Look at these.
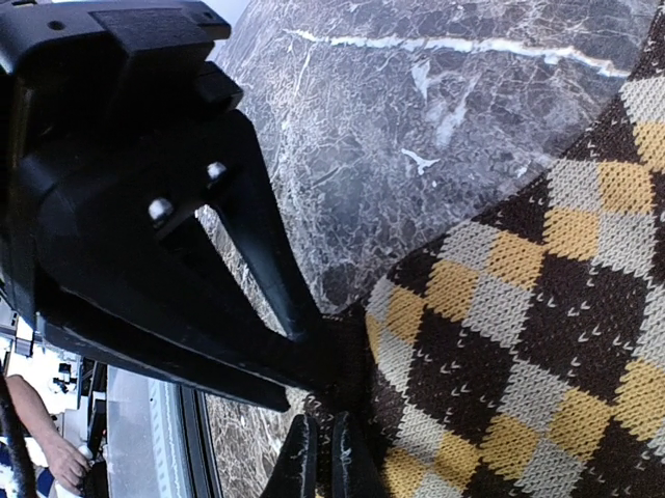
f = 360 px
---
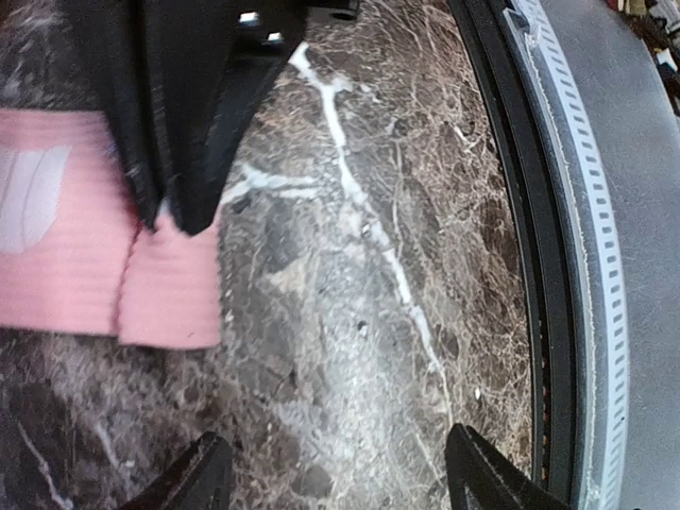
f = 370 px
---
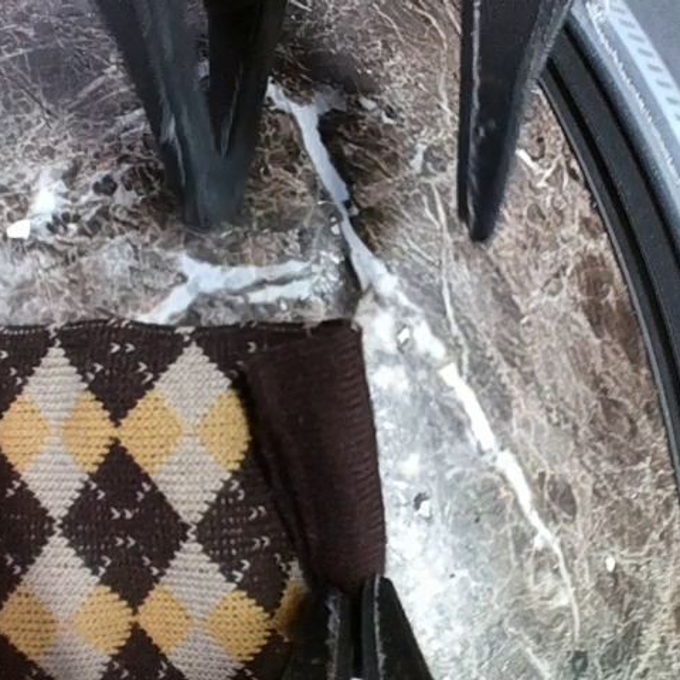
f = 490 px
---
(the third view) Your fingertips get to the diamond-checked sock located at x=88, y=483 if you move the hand 0.052m to the left, 0.029m up and 0.001m forward.
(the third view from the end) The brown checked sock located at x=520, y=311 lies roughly 0.063m from the fingertips.
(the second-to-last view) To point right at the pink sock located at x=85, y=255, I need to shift 0.083m to the left and 0.046m up.
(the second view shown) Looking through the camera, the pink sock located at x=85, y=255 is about 0.101m away.
